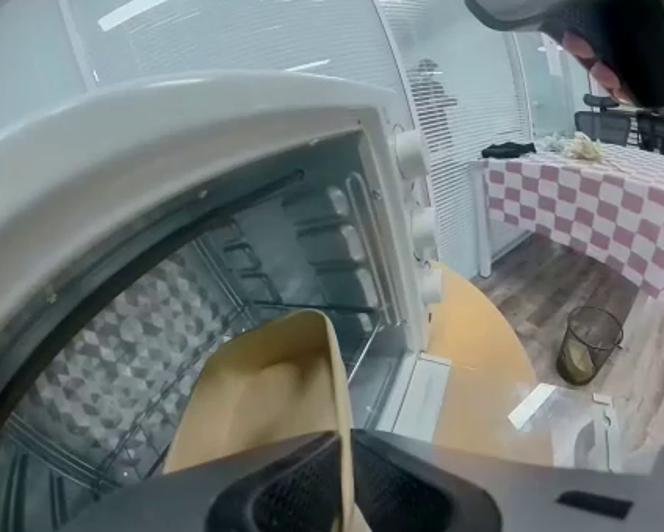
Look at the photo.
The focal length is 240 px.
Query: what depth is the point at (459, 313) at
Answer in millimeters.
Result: 297 mm.
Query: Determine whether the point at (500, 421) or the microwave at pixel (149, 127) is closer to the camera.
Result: The microwave at pixel (149, 127).
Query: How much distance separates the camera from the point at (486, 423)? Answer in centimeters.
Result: 16.2 cm.
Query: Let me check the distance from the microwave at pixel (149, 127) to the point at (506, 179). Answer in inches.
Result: 52.5 in.
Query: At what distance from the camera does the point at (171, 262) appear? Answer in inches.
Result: 10.3 in.
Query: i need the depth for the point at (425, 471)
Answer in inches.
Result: 2.2 in.
